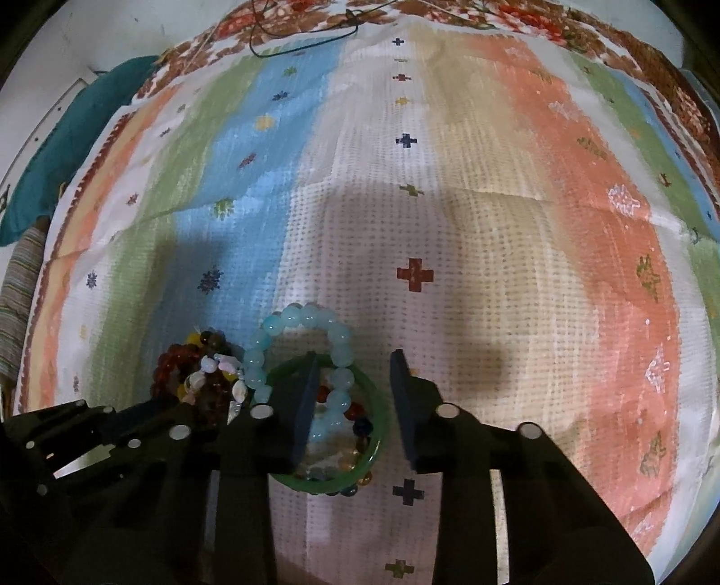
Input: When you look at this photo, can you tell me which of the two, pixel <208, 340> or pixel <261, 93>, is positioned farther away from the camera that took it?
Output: Pixel <261, 93> is further away.
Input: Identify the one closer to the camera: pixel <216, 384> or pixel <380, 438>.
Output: The nearer one is pixel <380, 438>.
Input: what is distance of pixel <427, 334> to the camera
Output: It's about 14 cm away.
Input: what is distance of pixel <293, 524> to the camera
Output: Close to 11 cm.
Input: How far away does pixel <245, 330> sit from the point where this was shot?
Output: Estimated at 15 cm.
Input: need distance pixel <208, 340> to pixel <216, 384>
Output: Estimated: 3 cm.
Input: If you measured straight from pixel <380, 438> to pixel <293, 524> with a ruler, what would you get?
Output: Best guess: 8 cm.
